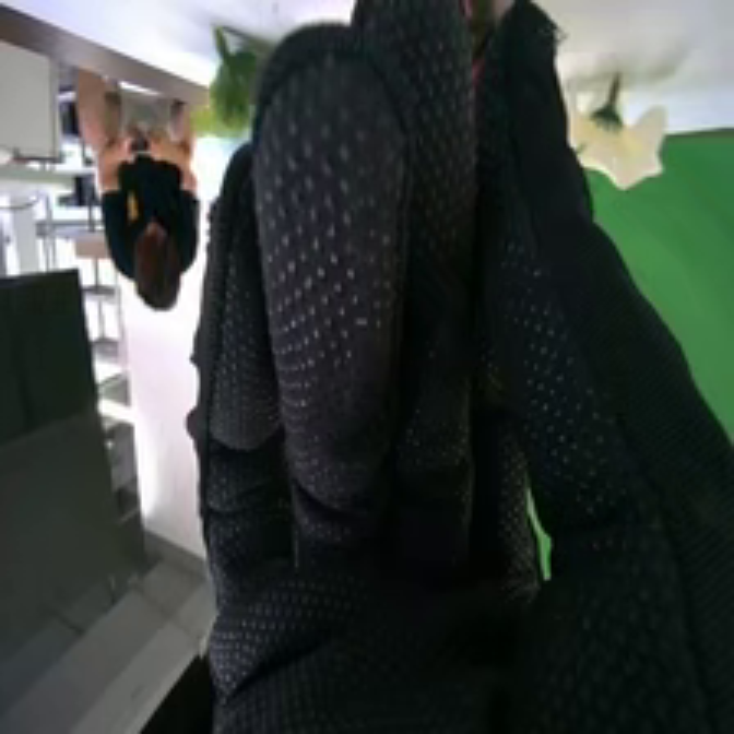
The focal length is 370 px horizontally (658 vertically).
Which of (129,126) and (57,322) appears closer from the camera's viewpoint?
(57,322)

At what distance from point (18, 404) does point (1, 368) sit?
0.133ft

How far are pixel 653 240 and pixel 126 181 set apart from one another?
2260mm

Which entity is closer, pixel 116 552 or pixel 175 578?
pixel 116 552

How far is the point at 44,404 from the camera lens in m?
0.670

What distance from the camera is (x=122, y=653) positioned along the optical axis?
2.853 metres

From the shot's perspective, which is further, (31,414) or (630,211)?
(630,211)

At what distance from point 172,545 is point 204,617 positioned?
80.1 cm

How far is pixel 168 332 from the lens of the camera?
10.910 ft

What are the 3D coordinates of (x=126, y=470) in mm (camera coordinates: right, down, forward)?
(-2613, 636, 3926)

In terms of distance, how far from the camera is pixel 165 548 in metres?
3.662

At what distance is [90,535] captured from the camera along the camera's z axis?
0.729 m

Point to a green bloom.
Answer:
(234,80)

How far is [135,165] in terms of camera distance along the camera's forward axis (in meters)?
1.897

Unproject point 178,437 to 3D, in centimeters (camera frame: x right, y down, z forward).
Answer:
(-178.5, 38.1, 342.4)

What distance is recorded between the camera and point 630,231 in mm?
1015

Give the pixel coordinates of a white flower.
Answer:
[620, 149]

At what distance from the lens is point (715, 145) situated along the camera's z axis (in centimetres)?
92.9

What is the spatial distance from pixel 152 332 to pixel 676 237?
3731 mm
